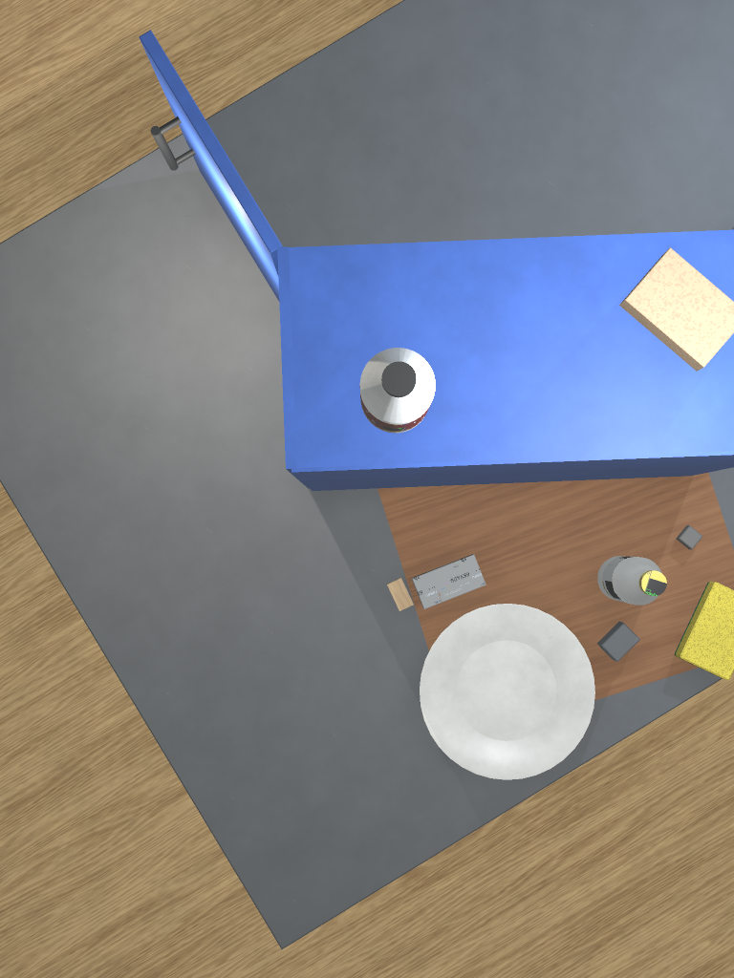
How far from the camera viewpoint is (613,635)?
188.1 centimetres

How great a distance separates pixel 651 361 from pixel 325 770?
0.787m

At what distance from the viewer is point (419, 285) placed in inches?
55.48

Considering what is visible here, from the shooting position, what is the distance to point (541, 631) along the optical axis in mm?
1908

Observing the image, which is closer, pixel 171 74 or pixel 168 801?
pixel 171 74

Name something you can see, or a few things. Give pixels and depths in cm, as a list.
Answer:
- plate [507,691]: 191.2 cm

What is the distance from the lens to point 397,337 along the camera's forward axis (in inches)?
55.41

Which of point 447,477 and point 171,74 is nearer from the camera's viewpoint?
point 171,74

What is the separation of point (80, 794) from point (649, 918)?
1.073m

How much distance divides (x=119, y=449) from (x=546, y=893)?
1.257m

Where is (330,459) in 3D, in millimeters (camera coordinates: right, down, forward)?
(-36, -29, 1403)

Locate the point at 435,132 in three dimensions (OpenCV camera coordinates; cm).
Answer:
(9.3, -48.4, 194.4)

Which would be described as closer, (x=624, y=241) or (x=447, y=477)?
(x=624, y=241)

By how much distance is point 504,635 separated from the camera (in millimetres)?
1912

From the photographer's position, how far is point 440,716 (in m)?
1.903

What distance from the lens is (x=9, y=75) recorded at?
8.841 ft

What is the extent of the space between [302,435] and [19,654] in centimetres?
142.6

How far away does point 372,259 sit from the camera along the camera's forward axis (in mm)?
1410
